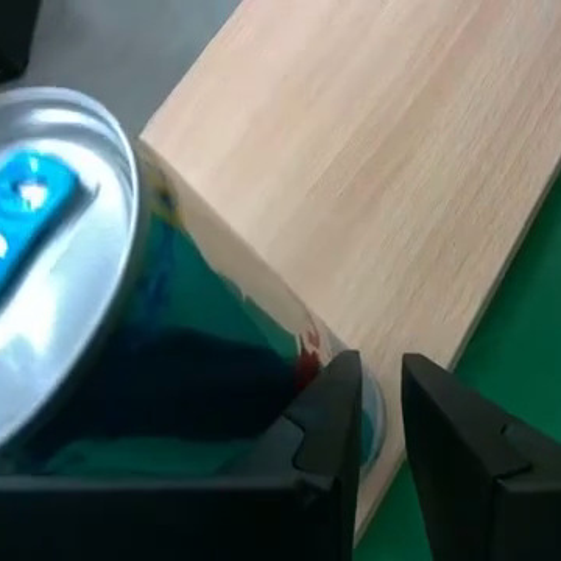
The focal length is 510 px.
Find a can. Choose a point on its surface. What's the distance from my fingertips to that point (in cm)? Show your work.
Where the fingertips would meet: at (381, 373), depth ≈ 11.0 cm
Can: at (47, 326), depth ≈ 5.7 cm
Forward = object depth - fingertip depth = 5.7 - 11.0 = -5.3 cm
Right of the fingertips ≈ -4.3 cm
Down from the fingertips ≈ -1.4 cm
Total distance = √(forward² + right² + down²) = √((-5.3)² + (-4.3)² + (-1.4)²) = 7.0 cm
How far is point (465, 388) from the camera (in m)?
0.085
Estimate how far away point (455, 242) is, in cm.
18.9
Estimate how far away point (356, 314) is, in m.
0.189
